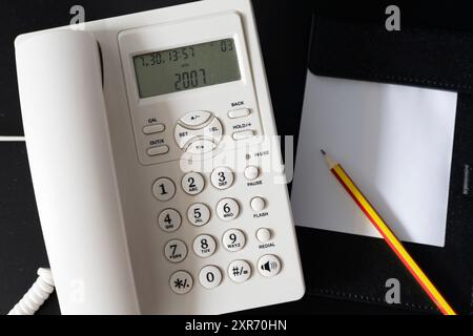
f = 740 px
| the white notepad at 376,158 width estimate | 11.8 cm |
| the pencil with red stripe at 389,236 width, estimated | 0.6 cm |
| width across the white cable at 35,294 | 1.3 cm |
